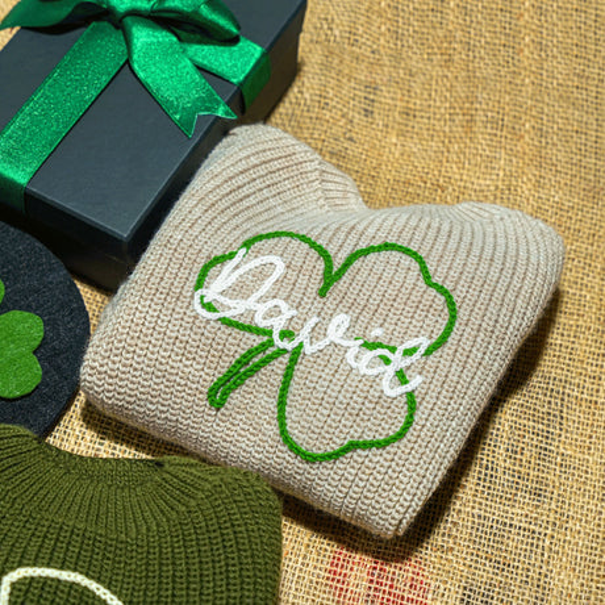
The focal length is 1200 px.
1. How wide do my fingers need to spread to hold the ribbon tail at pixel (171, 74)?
roughly 0.03 m
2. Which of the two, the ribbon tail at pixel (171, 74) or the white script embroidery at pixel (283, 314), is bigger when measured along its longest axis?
the white script embroidery
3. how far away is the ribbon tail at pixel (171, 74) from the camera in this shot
roughly 0.74 m
